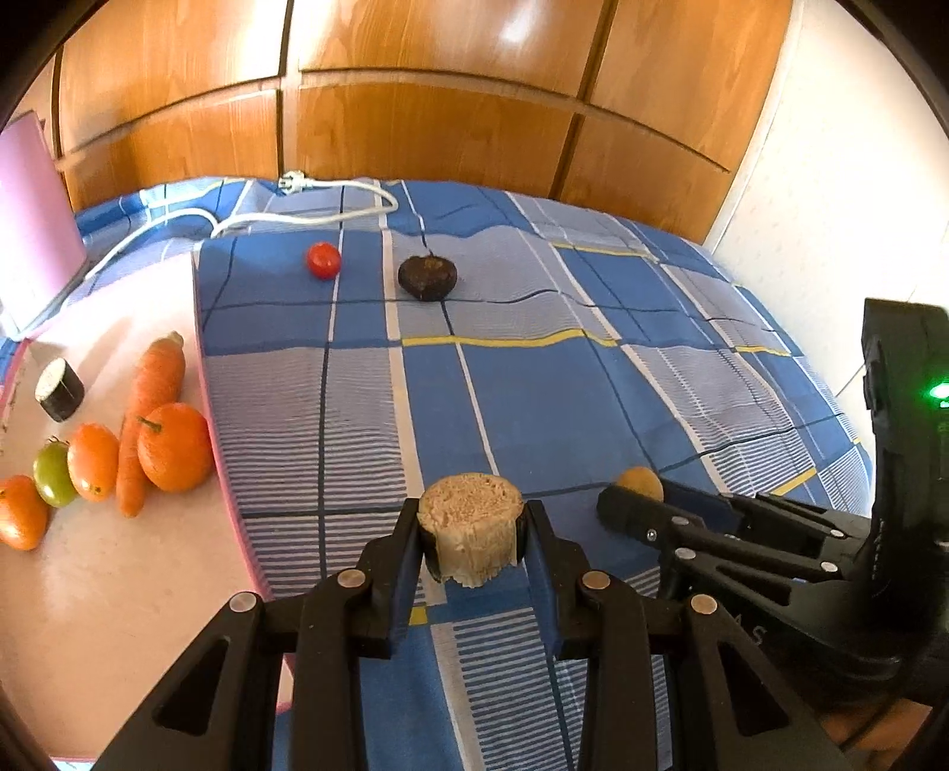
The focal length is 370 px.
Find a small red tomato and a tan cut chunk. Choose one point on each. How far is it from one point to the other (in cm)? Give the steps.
Small red tomato: pixel (324, 258), depth ≈ 23.4 cm
Tan cut chunk: pixel (469, 534), depth ≈ 9.5 cm
Offset in the image plane ≈ 18.1 cm
Depth offset = 23.4 - 9.5 = 13.9 cm
Distance = √(offset in the image plane² + depth offset²) = √(18.1² + 13.9²) = 22.8 cm
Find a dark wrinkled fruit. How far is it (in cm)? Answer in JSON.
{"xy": [427, 278], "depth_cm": 23.5}
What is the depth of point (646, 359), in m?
0.251
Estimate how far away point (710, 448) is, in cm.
19.5
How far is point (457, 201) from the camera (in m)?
0.358
